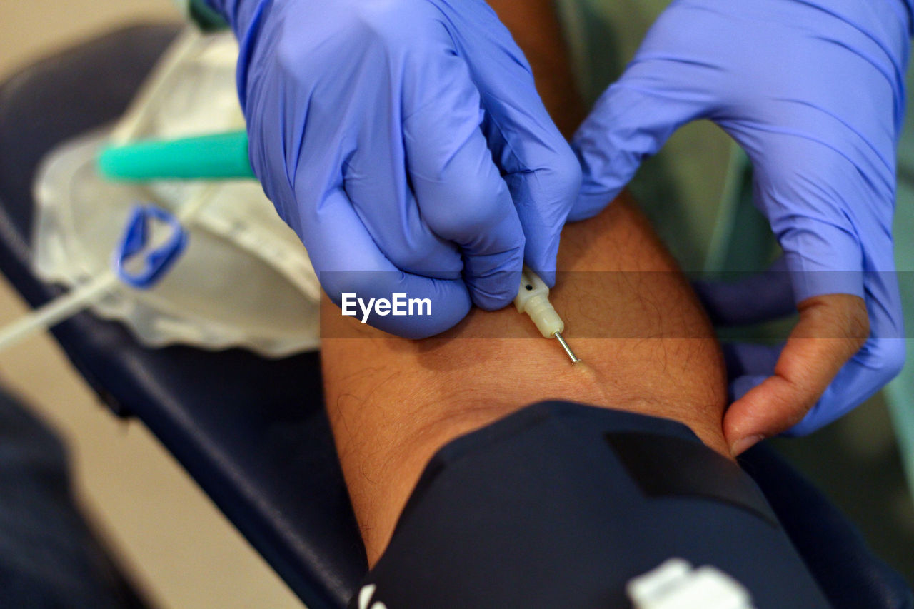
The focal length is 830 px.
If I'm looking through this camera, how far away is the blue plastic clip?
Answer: Around 0.312 m.
